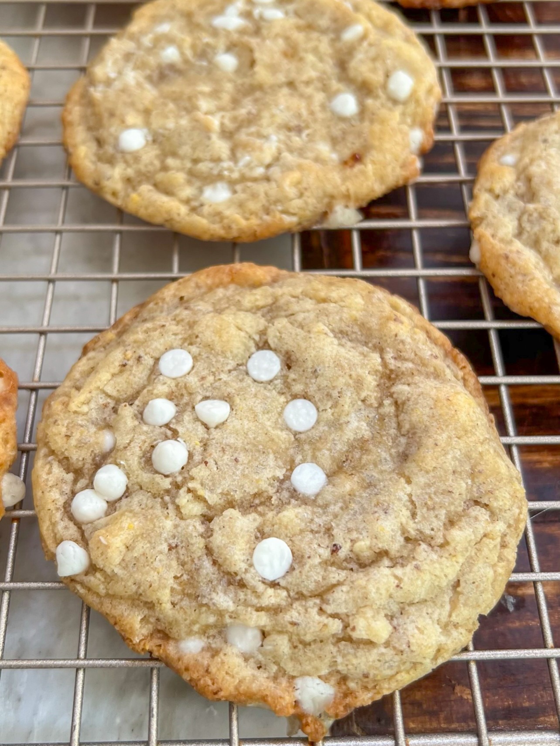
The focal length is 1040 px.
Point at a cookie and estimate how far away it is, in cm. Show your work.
Location: (279, 488)
Endpoints: (51, 395), (503, 585)
Apparent size = sqrt((503 - 51)^2 + (585 - 395)^2) = 490 px
Physical size: about 9.0 cm
Distance = focal length * physical size / apparent size = 1040 * 9.0 / 490 = 19.1 cm
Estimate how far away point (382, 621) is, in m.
0.181
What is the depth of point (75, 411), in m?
0.201
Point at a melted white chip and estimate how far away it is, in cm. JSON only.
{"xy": [272, 558], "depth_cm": 18.4}
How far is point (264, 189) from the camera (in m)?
0.228
